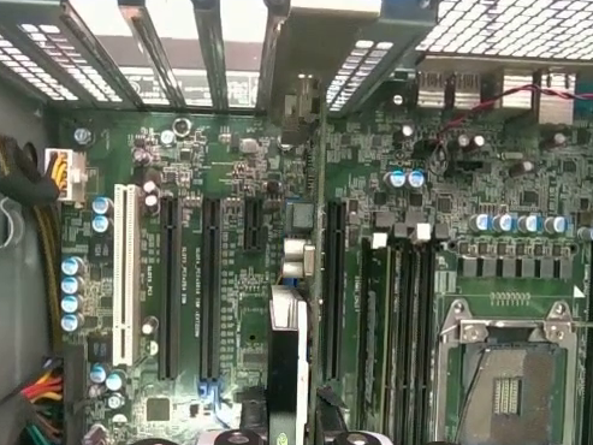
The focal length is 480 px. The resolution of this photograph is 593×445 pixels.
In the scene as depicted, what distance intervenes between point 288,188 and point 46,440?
0.529ft

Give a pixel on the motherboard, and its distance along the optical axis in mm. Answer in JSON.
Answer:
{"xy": [485, 165], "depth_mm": 252}

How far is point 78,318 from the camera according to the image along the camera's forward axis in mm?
222

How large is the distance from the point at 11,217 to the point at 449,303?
211 mm

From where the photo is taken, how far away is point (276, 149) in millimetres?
241

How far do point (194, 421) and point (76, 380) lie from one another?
61 millimetres

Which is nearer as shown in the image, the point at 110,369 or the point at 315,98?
the point at 315,98

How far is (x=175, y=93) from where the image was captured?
20.9 cm

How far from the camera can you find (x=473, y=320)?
0.25 m

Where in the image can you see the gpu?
(286, 359)

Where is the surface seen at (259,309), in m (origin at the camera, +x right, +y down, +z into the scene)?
(-0.019, 0.044, 0.237)

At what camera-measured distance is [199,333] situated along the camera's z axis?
0.761ft

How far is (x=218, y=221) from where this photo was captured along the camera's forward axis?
0.762ft

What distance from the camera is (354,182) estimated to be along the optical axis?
0.24 m

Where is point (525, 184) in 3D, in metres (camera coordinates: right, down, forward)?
(0.119, -0.019, 0.256)

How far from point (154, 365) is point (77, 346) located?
0.04m

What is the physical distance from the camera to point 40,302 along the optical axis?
216 mm

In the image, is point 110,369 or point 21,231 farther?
point 110,369

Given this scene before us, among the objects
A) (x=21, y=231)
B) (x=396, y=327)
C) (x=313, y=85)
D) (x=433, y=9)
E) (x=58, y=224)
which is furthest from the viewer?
(x=396, y=327)
